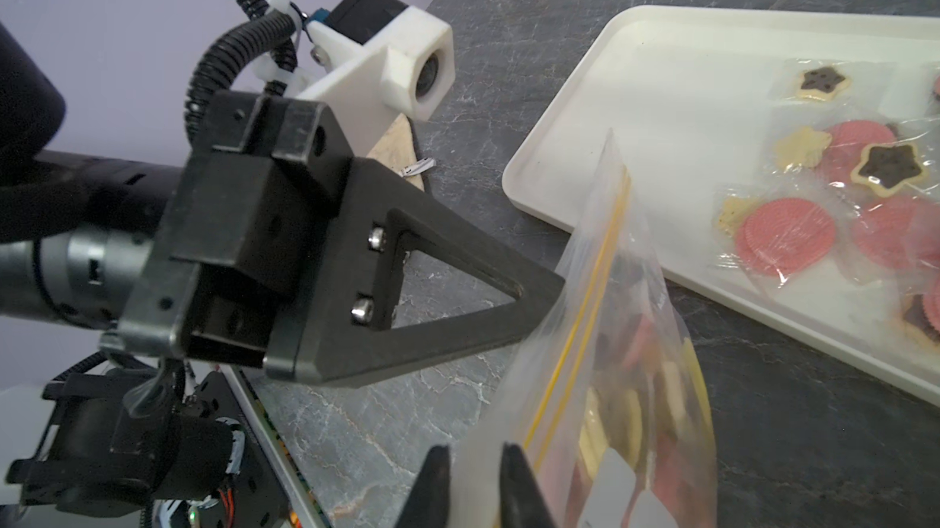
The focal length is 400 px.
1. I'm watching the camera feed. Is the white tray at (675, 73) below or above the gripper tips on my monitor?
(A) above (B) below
(A)
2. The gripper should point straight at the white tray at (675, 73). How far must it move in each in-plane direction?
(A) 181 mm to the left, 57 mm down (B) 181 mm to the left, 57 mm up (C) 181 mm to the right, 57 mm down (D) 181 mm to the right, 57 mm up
(D)
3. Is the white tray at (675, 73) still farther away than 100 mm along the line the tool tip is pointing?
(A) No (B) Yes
(B)
